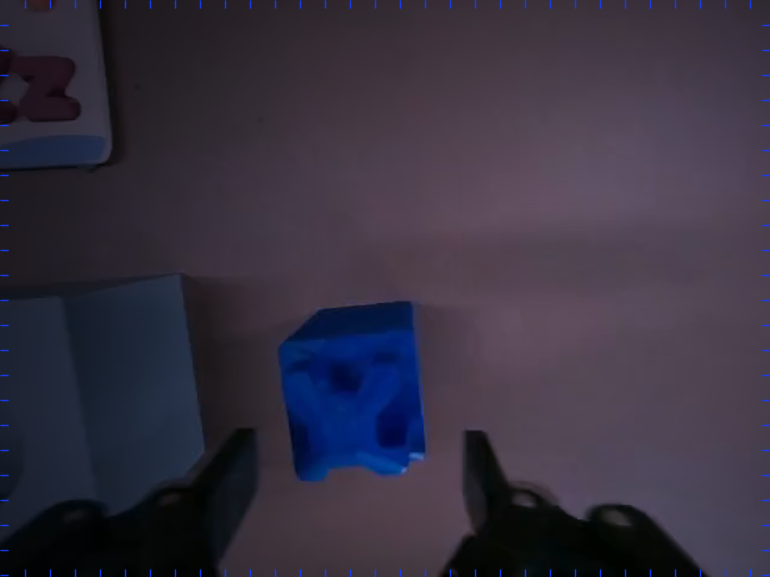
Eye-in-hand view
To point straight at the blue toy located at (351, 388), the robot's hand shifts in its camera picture up.
